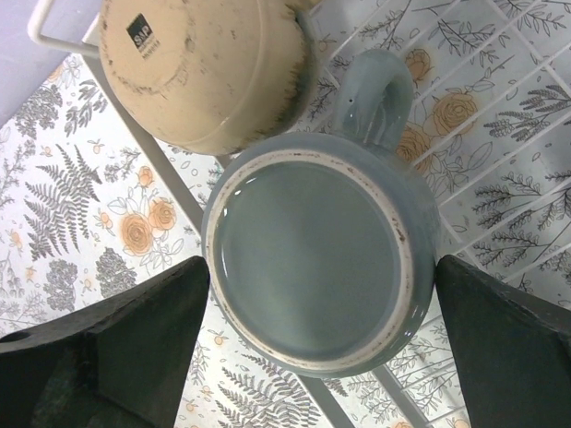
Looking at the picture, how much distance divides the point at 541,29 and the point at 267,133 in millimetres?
166

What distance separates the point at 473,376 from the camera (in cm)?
10.9

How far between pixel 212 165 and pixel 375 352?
0.237 meters

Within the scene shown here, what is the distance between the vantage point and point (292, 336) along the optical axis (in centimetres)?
14.7

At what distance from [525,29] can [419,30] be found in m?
0.061

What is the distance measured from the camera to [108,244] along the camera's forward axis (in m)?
0.413

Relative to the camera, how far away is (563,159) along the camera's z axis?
21.5 cm

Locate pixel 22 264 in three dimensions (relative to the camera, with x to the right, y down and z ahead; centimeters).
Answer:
(-30.3, 5.9, 49.0)

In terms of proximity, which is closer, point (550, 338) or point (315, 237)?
point (550, 338)

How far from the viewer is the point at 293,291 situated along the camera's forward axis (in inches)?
5.71

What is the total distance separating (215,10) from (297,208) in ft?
0.291

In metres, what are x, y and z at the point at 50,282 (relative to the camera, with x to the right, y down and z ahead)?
(-0.262, 0.077, 0.470)

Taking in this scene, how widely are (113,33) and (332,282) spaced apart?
0.144m

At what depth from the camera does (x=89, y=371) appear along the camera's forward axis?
7.9 cm

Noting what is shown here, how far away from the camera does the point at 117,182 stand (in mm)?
393

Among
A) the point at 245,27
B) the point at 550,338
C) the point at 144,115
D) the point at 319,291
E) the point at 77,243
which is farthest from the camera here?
the point at 77,243

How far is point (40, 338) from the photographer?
0.078 metres

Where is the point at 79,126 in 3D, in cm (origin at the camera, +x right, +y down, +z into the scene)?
(-19.8, -8.5, 40.6)

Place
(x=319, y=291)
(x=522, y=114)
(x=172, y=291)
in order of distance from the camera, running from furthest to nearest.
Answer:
1. (x=522, y=114)
2. (x=319, y=291)
3. (x=172, y=291)

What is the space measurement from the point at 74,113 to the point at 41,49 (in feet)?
0.198

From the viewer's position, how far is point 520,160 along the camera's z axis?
0.741ft

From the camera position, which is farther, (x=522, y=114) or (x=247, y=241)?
(x=522, y=114)

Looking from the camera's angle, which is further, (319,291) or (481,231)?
(481,231)
